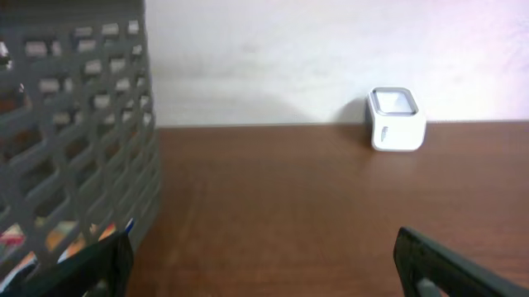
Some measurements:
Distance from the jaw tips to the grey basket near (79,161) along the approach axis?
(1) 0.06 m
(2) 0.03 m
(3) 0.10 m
3

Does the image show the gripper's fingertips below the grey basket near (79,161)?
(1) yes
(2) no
1

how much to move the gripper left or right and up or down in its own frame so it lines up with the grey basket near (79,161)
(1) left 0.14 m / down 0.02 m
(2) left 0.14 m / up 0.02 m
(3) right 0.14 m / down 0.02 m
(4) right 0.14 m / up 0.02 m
1

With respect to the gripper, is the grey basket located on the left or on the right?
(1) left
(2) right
1

